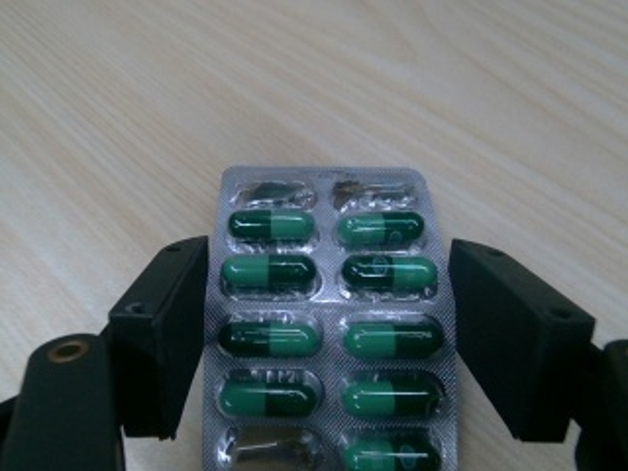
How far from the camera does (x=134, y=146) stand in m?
0.132

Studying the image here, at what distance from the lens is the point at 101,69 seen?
14.2cm

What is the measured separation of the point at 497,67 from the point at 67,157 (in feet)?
0.480

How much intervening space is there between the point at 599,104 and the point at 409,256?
10.8 centimetres

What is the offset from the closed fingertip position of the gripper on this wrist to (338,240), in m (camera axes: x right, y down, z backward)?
(0.004, -0.005, 0.023)

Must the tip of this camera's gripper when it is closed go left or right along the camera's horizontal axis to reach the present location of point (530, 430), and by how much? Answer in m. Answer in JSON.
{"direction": "right", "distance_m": 0.033}

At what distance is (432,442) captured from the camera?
0.254ft

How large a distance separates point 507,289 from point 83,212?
113 millimetres

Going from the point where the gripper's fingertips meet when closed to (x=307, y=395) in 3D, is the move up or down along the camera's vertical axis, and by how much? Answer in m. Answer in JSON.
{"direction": "down", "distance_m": 0.022}

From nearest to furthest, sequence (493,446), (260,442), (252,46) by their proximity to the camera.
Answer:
(260,442), (493,446), (252,46)

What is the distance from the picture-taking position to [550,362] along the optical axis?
0.066 m

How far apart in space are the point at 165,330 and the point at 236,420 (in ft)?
0.080

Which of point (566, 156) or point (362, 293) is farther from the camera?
point (566, 156)

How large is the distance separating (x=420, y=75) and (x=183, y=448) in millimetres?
133

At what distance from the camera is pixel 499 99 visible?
0.146m

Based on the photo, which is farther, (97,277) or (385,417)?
(97,277)

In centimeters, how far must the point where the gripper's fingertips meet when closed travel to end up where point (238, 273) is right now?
3.6

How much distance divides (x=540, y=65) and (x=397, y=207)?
98 mm

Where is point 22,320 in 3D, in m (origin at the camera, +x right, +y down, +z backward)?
(-0.079, 0.023, -0.110)

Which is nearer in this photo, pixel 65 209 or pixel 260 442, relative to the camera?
pixel 260 442

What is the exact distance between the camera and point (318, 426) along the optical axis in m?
0.077

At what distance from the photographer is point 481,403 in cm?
10.9

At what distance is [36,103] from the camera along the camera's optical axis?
136mm

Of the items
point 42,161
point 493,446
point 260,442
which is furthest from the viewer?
point 42,161

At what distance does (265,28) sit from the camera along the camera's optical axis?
15.3 centimetres

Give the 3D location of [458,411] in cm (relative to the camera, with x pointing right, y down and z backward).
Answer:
(3.6, 4.4, -10.8)

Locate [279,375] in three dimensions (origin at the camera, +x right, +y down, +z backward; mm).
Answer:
(-6, 26, -78)
